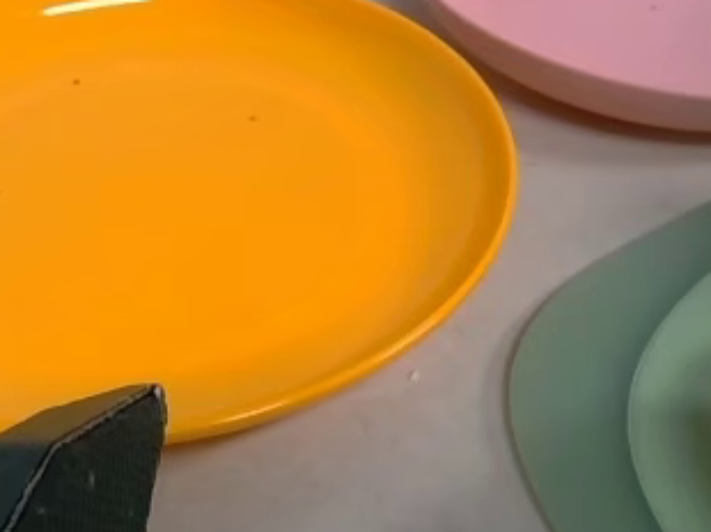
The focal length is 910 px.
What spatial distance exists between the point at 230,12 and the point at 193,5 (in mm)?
12

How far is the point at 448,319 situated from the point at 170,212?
0.269ft

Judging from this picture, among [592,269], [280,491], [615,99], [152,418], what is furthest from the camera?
[615,99]

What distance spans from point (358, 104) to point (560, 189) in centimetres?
6.7

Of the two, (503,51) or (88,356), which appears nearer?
(88,356)

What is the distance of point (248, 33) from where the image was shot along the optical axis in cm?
30.6

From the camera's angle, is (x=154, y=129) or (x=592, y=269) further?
(x=154, y=129)

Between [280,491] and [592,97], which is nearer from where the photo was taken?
[280,491]

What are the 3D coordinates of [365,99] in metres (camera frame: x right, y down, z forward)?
(0.003, -0.050, 0.281)

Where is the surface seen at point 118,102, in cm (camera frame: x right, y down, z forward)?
(-7.1, -4.9, 28.2)

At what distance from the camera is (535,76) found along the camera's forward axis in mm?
280

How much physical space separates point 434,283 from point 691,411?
0.214 ft

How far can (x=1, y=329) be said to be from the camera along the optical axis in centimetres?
21.3

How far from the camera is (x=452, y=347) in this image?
213mm

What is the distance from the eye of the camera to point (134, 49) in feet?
0.991

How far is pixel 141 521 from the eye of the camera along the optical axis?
0.095 metres

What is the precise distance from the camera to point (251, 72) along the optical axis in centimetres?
29.5

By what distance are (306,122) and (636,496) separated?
0.152 meters

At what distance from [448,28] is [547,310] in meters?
0.124

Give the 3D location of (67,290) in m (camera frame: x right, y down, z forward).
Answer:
(-0.070, 0.006, 0.225)

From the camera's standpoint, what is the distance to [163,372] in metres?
0.204

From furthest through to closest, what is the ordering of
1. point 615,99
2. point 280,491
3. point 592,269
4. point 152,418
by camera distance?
point 615,99, point 592,269, point 280,491, point 152,418

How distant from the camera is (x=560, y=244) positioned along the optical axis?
24.1 centimetres
